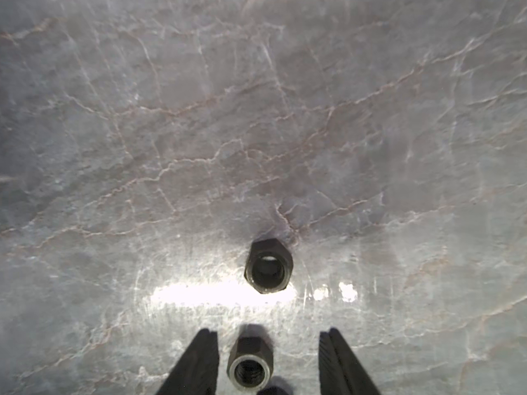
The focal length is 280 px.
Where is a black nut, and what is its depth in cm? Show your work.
Position in the image: (251, 361)
Edges: (228, 363), (273, 363)
Apparent span = 273 - 228 = 45 px
True span: about 2.2 cm
Distance = focal length * true span / apparent span = 280 * 2.2 / 45 = 13.7 cm
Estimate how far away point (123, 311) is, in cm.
14.1
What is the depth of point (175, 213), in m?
0.13
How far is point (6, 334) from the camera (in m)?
0.14
